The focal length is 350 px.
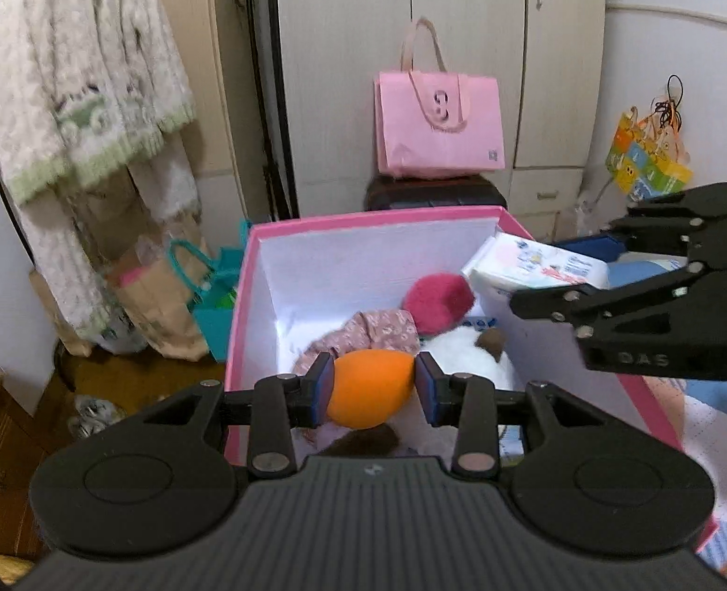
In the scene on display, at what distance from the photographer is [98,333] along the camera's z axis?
614 mm

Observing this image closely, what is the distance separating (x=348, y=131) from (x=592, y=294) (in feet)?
2.81

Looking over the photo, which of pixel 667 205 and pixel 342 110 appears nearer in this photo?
pixel 667 205

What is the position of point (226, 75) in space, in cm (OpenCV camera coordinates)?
(-39.6, -62.1, 80.2)

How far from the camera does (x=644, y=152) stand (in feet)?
2.17

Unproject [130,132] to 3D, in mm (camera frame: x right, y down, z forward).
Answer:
(-501, -338, 565)

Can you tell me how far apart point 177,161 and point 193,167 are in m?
0.08

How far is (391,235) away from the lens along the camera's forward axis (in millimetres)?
272

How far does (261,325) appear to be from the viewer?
239 mm

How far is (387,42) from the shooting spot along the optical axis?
2.332 feet

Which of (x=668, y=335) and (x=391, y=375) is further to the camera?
(x=391, y=375)

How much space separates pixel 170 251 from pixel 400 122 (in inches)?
25.93

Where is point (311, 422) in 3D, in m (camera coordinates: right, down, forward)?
(-0.016, 0.040, 0.105)

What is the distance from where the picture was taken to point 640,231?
148 millimetres

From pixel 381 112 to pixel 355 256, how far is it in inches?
24.81

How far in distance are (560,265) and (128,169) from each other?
3.584 ft

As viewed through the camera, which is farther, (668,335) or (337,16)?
(337,16)

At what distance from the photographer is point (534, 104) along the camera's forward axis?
87.3 centimetres

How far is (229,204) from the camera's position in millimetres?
1043

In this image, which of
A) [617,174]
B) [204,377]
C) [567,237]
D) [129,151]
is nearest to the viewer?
[129,151]

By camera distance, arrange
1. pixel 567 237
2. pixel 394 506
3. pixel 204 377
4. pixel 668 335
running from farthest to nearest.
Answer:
pixel 567 237 → pixel 204 377 → pixel 668 335 → pixel 394 506

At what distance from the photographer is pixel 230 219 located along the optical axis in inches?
42.38

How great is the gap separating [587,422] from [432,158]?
2.669 feet
